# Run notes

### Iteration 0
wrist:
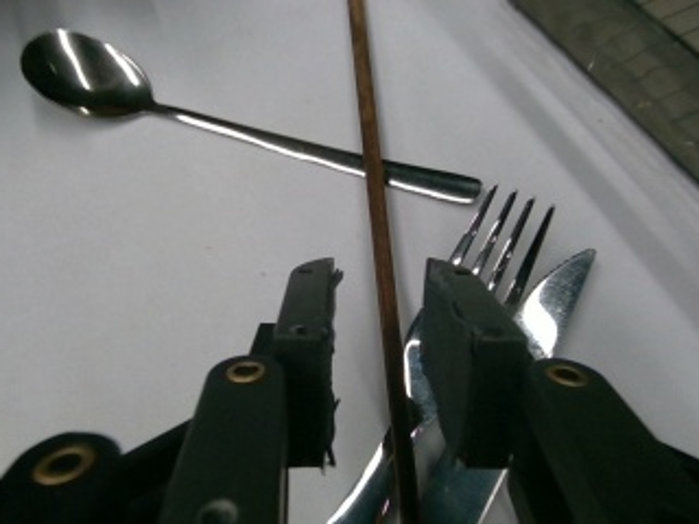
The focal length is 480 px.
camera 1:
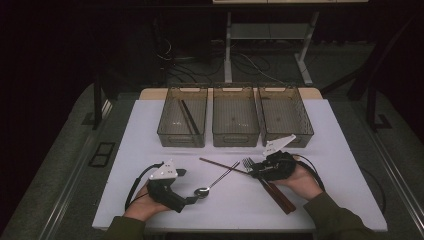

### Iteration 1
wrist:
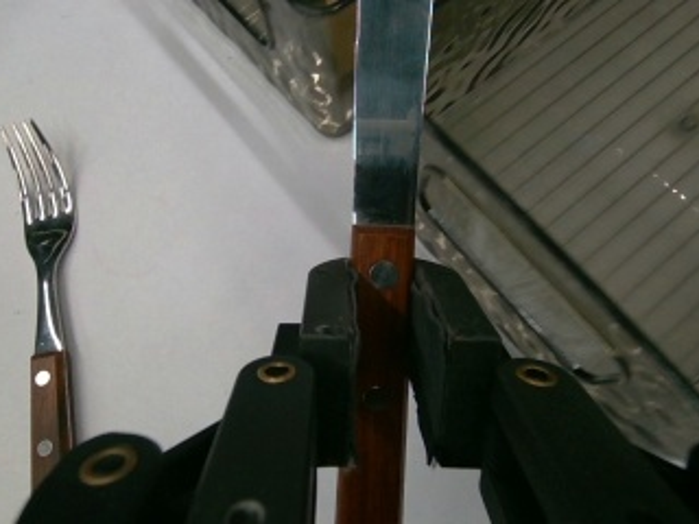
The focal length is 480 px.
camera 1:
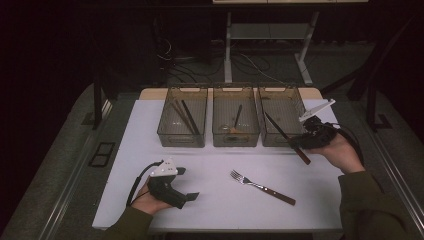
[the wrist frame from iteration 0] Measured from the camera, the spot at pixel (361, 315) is 141 mm away.
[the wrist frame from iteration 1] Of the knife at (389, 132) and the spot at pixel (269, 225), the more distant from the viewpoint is the spot at pixel (269, 225).
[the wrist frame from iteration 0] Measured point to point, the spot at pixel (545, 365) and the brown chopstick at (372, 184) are 99 mm apart.
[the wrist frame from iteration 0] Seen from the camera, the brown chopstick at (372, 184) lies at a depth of 159 mm.
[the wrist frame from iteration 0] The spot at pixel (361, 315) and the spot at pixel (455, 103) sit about 88 mm from each other.
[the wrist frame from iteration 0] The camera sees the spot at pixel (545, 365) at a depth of 71 mm.
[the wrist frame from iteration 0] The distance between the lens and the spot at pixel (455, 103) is 174 mm.
